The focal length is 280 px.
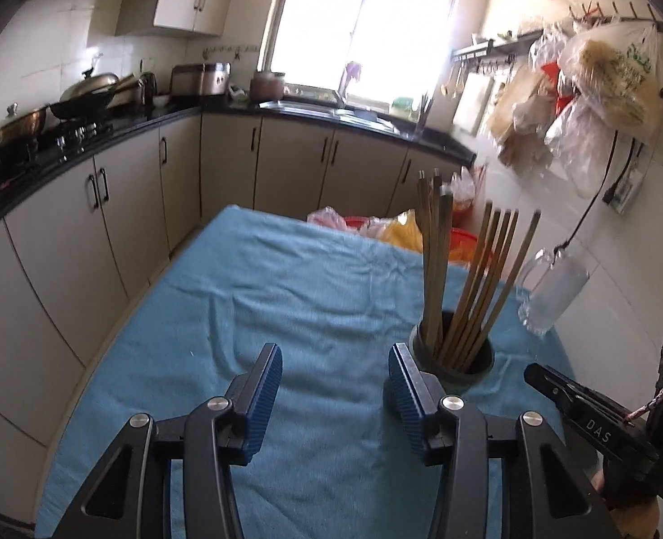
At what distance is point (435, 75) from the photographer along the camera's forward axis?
1350 mm

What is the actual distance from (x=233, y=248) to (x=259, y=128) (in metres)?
1.086

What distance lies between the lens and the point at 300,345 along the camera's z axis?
304mm

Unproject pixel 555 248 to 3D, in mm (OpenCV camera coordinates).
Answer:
(585, -61, 549)

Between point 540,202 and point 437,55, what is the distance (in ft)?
4.347

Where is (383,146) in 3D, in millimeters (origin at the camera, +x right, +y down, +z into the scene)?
(246, -594, 1232)

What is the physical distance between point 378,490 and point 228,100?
1.835 m

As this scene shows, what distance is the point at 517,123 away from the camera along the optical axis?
2.166 feet

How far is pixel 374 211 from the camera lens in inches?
57.36

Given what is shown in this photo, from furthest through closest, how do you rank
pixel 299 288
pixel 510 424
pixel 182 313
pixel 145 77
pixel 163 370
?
pixel 145 77 → pixel 299 288 → pixel 182 313 → pixel 163 370 → pixel 510 424

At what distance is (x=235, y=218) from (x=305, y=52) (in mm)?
1700

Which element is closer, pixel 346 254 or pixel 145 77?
pixel 346 254

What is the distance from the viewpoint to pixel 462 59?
44.37 inches

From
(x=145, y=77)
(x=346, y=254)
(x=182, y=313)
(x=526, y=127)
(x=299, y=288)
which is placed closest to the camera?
(x=182, y=313)

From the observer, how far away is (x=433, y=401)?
76mm

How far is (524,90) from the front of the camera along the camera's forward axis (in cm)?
63.4

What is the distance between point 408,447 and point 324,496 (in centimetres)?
9.9

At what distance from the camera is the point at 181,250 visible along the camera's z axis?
1.431 m

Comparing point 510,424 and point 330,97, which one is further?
point 330,97

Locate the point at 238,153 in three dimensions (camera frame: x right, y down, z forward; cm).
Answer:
(-49.4, -61.5, 132.5)

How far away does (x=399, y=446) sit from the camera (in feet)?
0.754

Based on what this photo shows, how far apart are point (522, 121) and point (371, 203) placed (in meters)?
0.893

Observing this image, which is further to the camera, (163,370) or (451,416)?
(163,370)
